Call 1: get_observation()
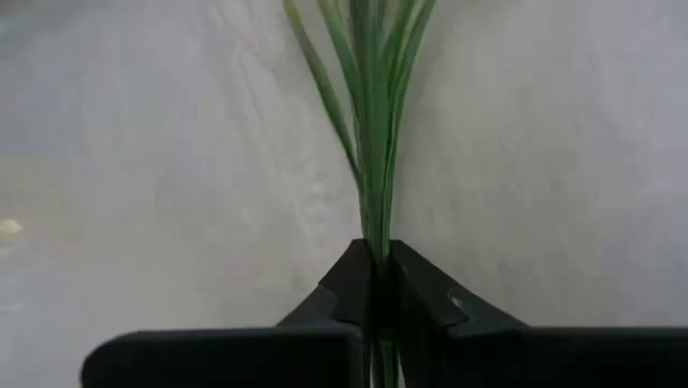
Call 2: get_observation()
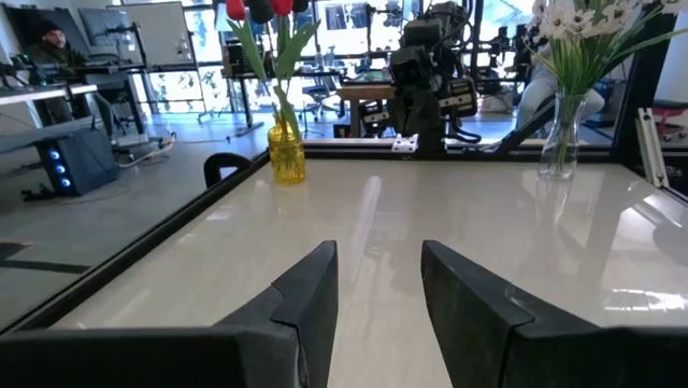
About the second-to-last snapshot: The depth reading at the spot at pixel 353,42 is 130 mm.
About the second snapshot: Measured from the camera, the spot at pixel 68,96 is 2973 mm away.
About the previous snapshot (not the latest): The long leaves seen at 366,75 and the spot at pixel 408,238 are 59 mm apart.
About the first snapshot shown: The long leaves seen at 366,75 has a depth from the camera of 124 mm.
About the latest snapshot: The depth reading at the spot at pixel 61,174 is 2851 mm.
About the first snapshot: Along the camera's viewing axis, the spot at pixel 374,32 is 126 mm out.
